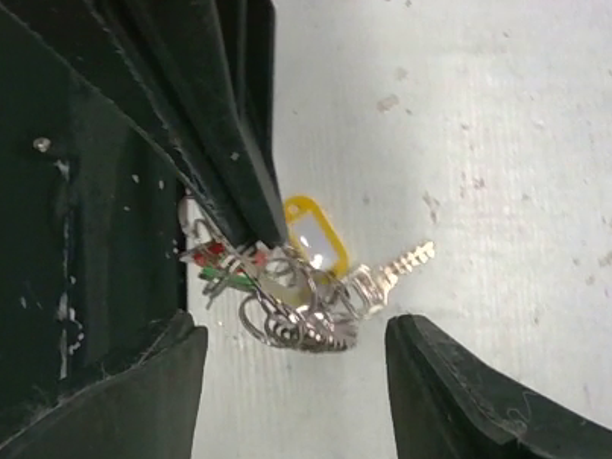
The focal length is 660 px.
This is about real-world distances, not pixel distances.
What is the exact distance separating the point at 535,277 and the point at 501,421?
0.826 ft

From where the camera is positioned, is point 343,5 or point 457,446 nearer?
point 457,446

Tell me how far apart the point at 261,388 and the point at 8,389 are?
0.136 meters

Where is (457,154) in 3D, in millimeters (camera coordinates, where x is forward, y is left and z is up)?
(335, -77, 38)

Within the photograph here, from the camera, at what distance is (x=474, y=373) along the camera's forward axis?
0.104 metres

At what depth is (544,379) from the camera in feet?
1.023

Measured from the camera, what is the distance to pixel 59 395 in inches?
3.71

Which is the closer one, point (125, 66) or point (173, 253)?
point (125, 66)

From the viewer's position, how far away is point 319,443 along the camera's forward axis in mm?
320

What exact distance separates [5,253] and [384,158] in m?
0.211

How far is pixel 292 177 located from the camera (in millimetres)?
344

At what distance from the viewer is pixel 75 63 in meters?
0.155

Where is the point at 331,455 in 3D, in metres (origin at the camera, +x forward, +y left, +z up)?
(0.318, -0.012, -0.110)

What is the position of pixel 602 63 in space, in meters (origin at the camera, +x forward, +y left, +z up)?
(0.333, -0.149, 0.084)

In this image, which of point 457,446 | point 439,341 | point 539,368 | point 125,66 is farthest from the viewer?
point 539,368

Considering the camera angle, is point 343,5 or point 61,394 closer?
point 61,394

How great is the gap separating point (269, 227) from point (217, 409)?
0.176 metres

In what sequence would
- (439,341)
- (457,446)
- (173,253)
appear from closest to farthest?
(457,446), (439,341), (173,253)

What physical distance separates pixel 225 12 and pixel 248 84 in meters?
0.024

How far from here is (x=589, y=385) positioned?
1.013ft

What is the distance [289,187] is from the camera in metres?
0.344

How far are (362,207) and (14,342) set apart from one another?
19.8cm

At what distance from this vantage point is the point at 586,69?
0.334 meters
